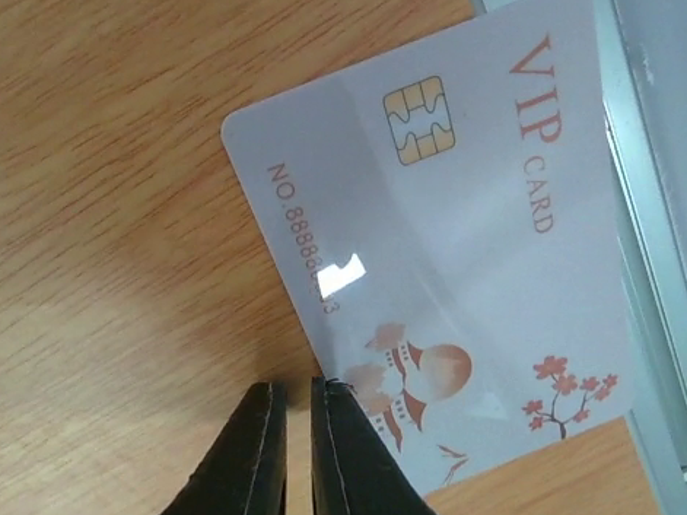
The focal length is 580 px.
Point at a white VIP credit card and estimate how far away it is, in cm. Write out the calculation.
Pixel: (426, 184)
Edges: (299, 314), (613, 191)
Size in the image = √((613 − 299)² + (314 − 191)²) = 337 px
True size ≈ 5.3 cm
Distance = focal length × true size ÷ size in the image = 580 × 5.3 ÷ 337 = 9.1 cm
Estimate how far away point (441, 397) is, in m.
0.103
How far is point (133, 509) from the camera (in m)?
0.103
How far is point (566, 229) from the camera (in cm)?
9.2
